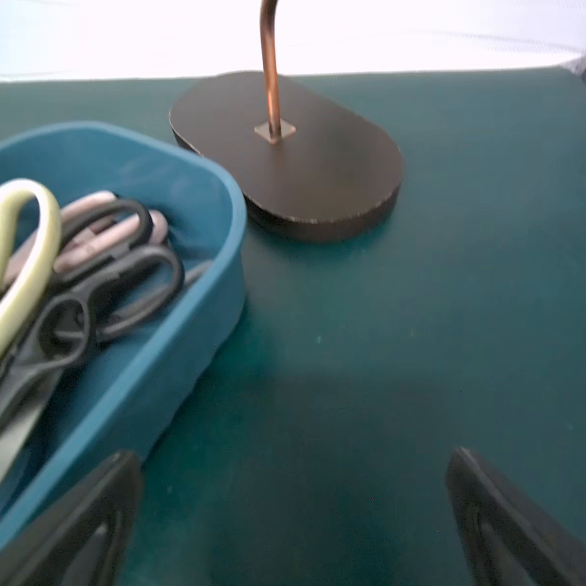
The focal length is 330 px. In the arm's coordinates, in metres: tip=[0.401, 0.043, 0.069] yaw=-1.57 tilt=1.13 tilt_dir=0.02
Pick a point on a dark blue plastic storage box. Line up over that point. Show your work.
Dark blue plastic storage box: at (117, 408)
Spot straight below the gripper: (287, 504)
Gap right in the image ≈ -0.052 m
Gap up in the image ≈ 0.016 m
Image right, in the arm's axes = (cos(yaw), sin(yaw)) = (cos(-1.57), sin(-1.57)) = (0.001, -1.000)
Image up, in the arm's axes = (-sin(yaw), cos(yaw)) = (1.000, 0.001)
Move = gap right * image right + gap up * image up = -0.052 * (0.001, -1.000) + 0.016 * (1.000, 0.001) = (0.016, 0.052) m
Goal = tip + move = (0.401, 0.043) + (0.016, 0.052) = (0.417, 0.095) m
Distance to move = sqrt(0.016^2 + 0.052^2) = 0.054 m
Lined up to begin with (within 0.02 m)? 0.054 >= 0.02, so no
